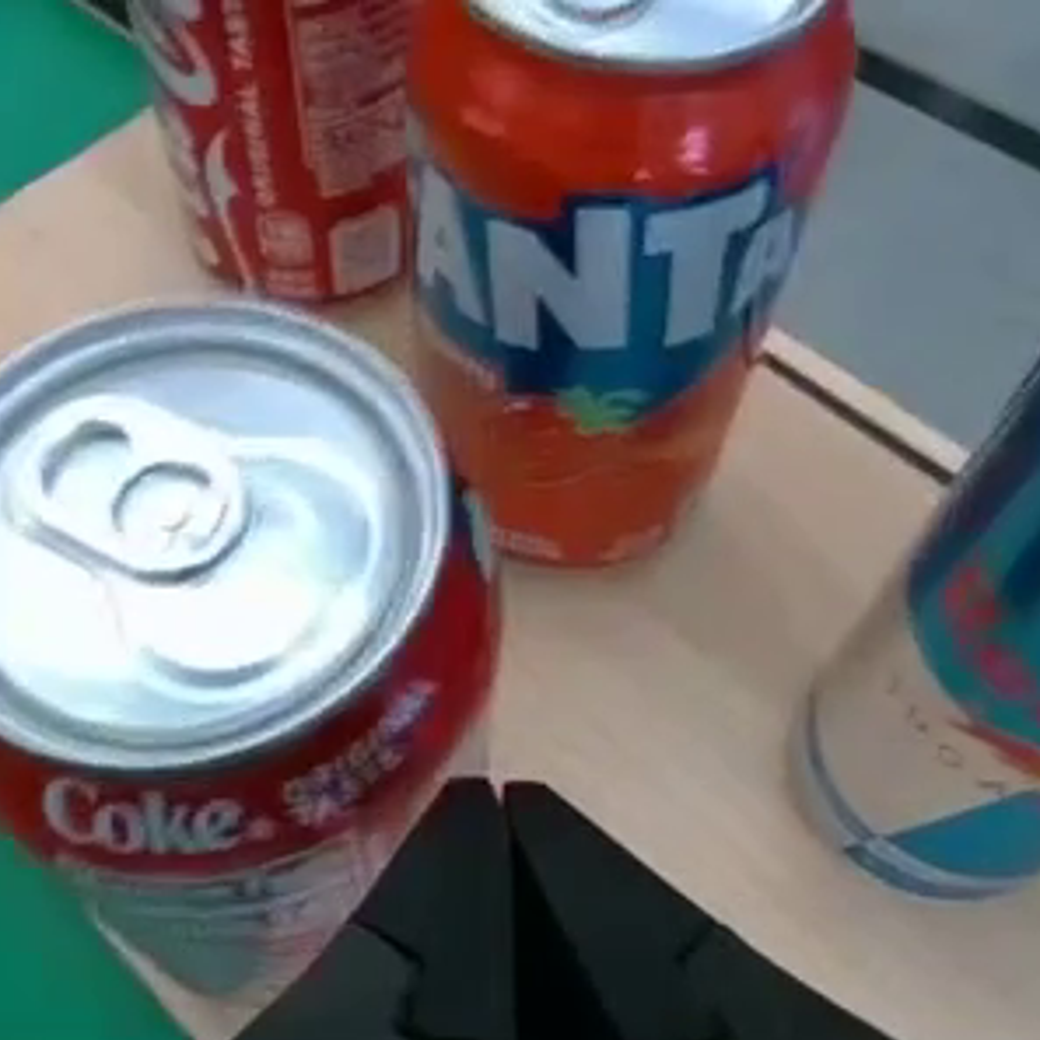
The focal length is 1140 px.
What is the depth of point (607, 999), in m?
0.07
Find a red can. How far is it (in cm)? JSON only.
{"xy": [274, 68], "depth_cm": 22.6}
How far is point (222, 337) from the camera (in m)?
0.13
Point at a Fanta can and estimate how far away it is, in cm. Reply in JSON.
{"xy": [625, 120], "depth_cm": 14.9}
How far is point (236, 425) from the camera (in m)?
0.13
